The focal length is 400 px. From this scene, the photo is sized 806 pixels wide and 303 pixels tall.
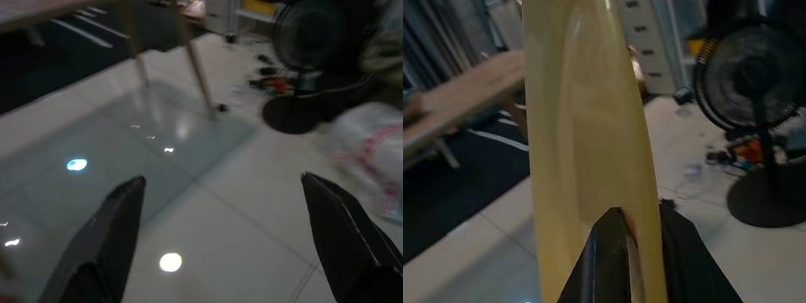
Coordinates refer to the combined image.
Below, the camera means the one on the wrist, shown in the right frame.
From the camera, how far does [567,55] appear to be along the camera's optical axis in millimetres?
155

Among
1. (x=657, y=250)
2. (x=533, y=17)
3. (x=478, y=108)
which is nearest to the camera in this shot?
(x=657, y=250)

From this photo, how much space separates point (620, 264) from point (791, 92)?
1131 mm

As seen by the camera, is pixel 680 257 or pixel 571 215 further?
pixel 571 215

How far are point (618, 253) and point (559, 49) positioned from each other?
0.103 metres

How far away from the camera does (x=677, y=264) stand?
7.6cm

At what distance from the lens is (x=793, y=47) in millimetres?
1056

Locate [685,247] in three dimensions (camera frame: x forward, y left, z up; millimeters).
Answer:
(81, -16, -19)

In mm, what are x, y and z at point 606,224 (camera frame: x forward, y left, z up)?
(91, 0, -17)

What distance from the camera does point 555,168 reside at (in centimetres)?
18.9

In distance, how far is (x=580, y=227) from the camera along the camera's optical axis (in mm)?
173

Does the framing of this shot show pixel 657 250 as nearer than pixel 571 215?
Yes

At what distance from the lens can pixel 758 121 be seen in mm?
1142

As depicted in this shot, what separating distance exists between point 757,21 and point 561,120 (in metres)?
1.049

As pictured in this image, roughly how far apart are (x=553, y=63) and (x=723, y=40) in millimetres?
1050

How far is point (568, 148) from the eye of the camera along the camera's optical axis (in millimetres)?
170

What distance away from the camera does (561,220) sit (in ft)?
0.614

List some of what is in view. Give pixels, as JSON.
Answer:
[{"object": "plate", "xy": [577, 123]}]
